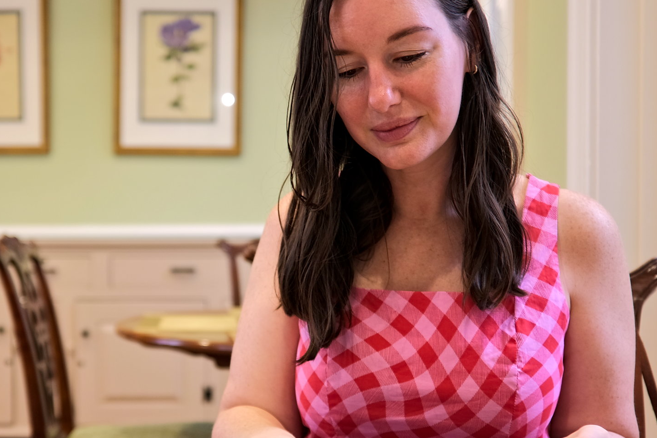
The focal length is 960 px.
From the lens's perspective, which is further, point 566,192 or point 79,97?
point 79,97

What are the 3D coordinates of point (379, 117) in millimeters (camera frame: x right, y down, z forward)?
(63, -129, 1251)

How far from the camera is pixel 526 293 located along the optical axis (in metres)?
1.30

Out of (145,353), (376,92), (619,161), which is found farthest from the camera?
(145,353)

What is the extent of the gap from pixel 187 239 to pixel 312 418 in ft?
9.33

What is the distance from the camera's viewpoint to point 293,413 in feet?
4.51

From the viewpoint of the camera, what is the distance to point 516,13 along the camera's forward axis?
8.44 ft

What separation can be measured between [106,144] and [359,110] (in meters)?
3.56

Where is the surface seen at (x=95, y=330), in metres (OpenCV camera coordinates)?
(-1.00, 0.48, 4.04)

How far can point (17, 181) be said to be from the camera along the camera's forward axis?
4.57 m

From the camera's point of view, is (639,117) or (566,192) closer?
(566,192)

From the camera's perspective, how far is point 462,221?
1.38 m

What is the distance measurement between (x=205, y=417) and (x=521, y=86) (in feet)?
7.25

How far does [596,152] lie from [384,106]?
890 millimetres

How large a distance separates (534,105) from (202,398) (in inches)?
85.9

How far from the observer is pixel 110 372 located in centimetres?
403

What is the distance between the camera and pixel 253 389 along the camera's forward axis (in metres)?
1.33

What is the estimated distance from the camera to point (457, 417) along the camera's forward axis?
1.26m

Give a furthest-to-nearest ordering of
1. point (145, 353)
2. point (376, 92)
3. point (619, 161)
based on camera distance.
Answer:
point (145, 353), point (619, 161), point (376, 92)

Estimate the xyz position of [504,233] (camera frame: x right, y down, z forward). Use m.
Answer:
(0.23, 0.02, 1.32)

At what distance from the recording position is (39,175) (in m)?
4.58

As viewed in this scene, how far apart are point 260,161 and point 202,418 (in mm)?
1307

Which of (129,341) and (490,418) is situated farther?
(129,341)
